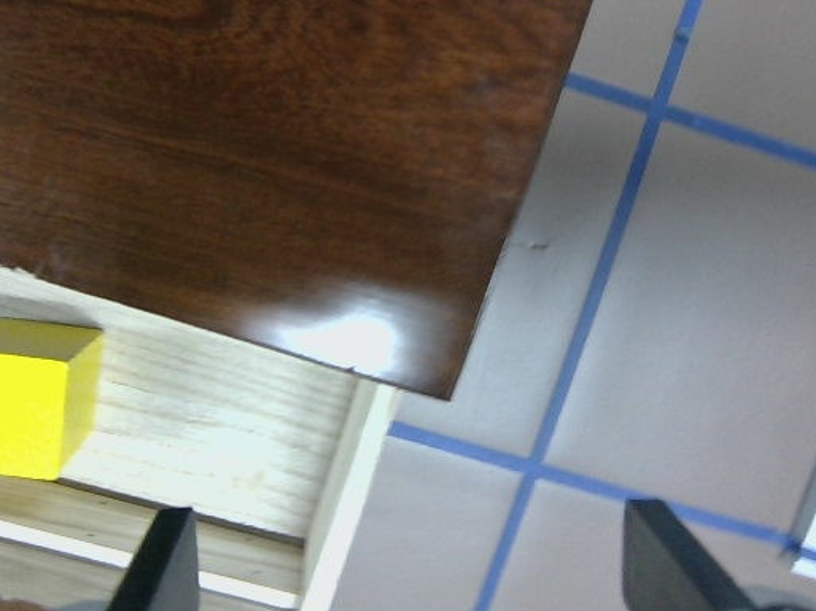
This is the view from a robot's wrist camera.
Relative to my fingers, the block at (16, 379) is on my left.
The picture puts the block at (16, 379) at a depth of 29 centimeters.
